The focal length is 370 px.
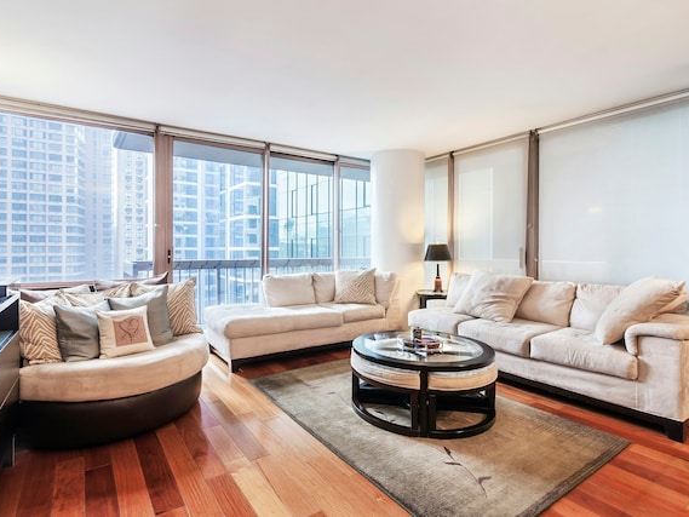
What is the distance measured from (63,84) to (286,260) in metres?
3.16

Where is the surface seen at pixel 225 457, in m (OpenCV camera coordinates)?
(-0.65, 1.09, 2.01)

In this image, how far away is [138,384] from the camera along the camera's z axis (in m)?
2.16

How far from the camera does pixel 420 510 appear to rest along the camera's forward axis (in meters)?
1.63

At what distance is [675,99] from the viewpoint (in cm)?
331

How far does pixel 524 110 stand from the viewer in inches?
146

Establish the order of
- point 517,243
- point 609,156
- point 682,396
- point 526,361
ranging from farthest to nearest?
point 517,243
point 609,156
point 526,361
point 682,396

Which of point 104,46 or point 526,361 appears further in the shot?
point 526,361

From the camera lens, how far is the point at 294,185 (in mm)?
5386

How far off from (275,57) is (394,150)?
2791 millimetres

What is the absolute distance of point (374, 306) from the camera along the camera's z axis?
14.6ft

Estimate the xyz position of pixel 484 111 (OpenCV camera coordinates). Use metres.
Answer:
(1.39, -1.46, 3.74)

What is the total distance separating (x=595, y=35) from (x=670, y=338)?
6.37ft

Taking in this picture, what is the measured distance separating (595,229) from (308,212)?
3.54 metres

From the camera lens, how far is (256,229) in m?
4.96

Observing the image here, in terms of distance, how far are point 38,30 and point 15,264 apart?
2304mm

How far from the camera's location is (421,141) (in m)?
4.76

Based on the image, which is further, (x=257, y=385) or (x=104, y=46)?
(x=257, y=385)

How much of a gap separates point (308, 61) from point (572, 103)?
253 cm

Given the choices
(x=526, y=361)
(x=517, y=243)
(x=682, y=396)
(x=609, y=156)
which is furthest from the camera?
(x=517, y=243)

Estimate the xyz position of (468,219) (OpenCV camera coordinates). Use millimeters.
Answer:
(1640, -516, 5017)

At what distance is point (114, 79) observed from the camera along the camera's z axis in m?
2.94

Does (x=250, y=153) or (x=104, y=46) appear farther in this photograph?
(x=250, y=153)
